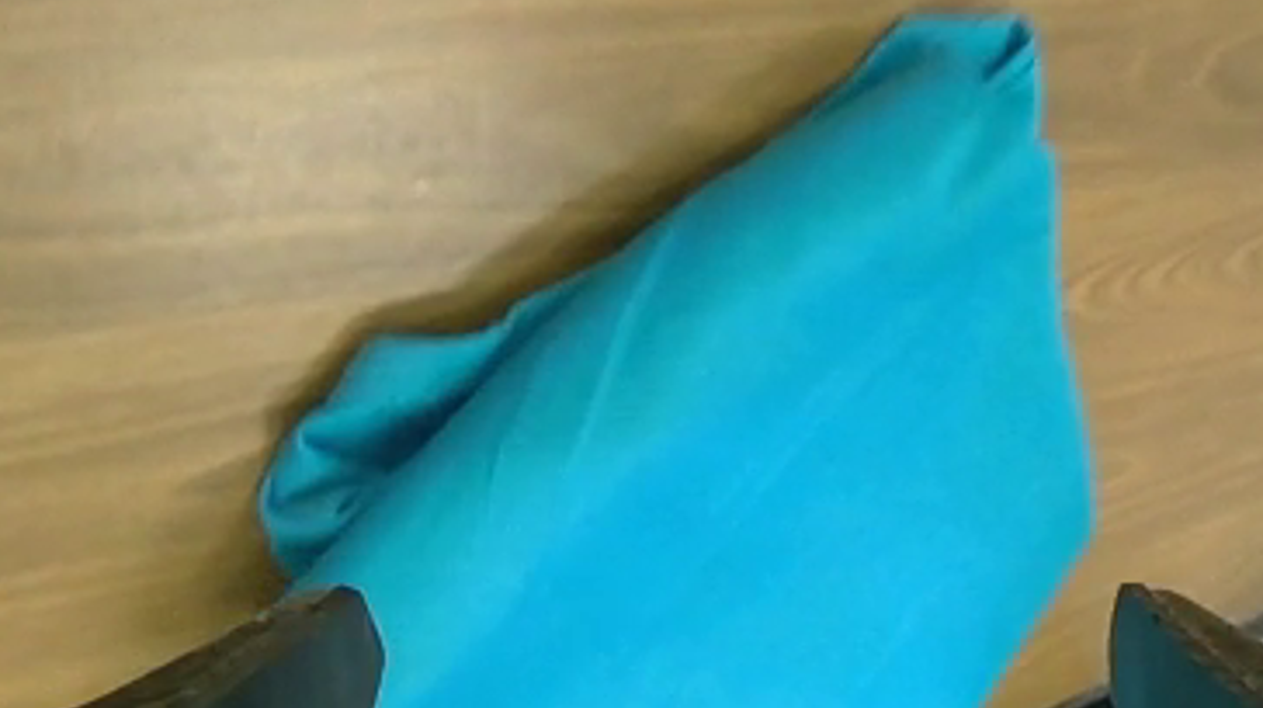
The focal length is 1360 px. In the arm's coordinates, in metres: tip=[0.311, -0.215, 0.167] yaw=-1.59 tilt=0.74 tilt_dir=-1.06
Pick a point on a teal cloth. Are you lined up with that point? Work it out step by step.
Teal cloth: at (702, 539)
Where the gripper would land if lowered vertically: (254, 224)
Error right in the picture: about 0.074 m
Error up in the picture: about -0.085 m
Picture right, in the arm's axes = (cos(yaw), sin(yaw)) = (cos(-1.59), sin(-1.59)) = (-0.019, -1.000)
Picture up, in the arm's axes = (-sin(yaw), cos(yaw)) = (1.000, -0.019)
Move = error right * picture right + error up * picture up = 0.074 * (-0.019, -1.000) + (-0.085) * (1.000, -0.019) = (-0.086, -0.072) m
Goal = tip + move = (0.311, -0.215) + (-0.086, -0.072) = (0.225, -0.287) m
Length of the move = sqrt((-0.086)^2 + (-0.072)^2) = 0.112 m
Lined up (within 0.02 m)? 0.112 >= 0.02, so no
